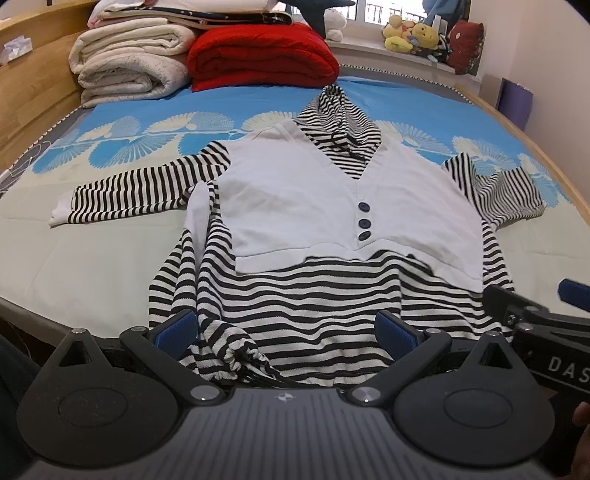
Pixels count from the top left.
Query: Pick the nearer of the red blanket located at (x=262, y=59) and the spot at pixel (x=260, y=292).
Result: spot at pixel (x=260, y=292)
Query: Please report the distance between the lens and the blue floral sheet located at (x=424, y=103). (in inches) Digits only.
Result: 36.4
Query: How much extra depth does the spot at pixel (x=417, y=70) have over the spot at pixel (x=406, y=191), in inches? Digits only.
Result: 28.7
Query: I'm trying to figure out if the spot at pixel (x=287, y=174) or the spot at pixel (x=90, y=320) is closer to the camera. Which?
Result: spot at pixel (x=90, y=320)
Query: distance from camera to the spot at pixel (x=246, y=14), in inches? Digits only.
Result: 30.7
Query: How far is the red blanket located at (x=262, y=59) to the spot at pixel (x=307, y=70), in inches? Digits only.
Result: 6.9
